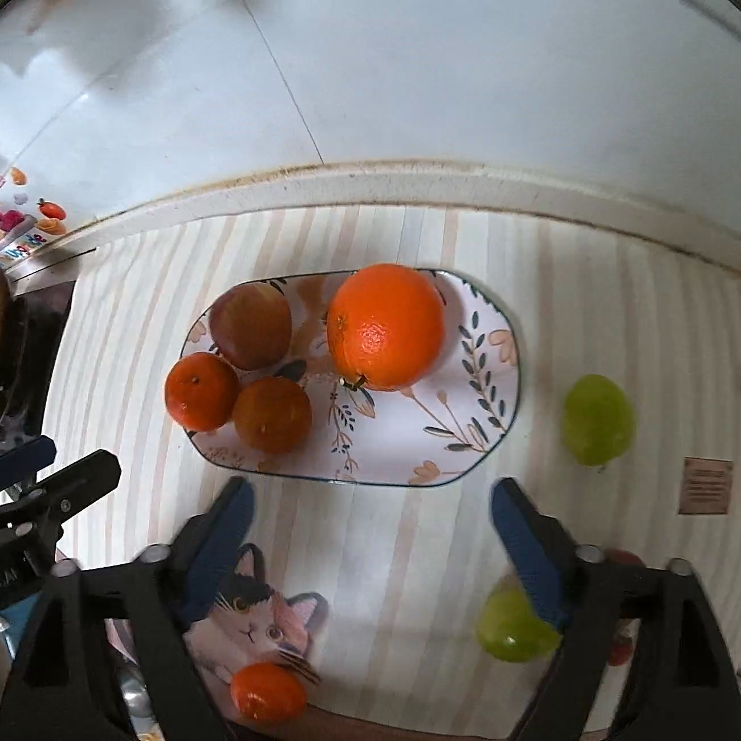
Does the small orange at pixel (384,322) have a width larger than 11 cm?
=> Nope.
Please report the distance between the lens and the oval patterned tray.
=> Approx. 24.5 cm.
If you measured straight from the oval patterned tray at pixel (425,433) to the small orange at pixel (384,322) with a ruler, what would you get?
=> Approx. 8.9 cm.
